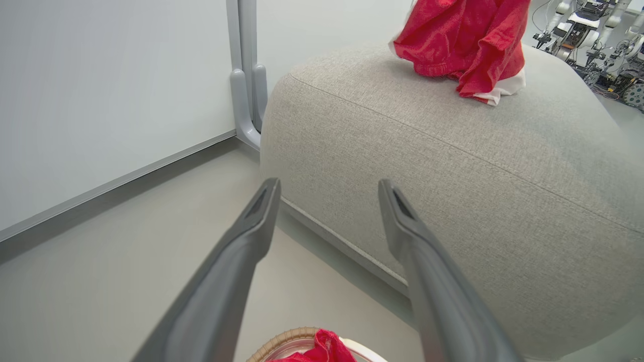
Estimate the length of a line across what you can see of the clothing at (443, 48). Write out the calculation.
Physical size ≈ 15.8 cm
Endpoints: (390, 46), (522, 53)
Size in the image = √((522 − 390)² + (53 − 46)²) = 132 px
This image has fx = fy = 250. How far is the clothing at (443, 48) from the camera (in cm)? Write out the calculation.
Depth = focal length × physical size / size in the image = 250 × 15.8 / 132 = 29.9 cm
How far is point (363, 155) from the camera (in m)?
0.305
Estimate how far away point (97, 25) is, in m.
0.333
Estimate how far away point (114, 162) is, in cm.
44.4
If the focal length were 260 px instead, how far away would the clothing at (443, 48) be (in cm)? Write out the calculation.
Depth = focal length × physical size / size in the image = 260 × 15.8 / 132 = 31.1 cm
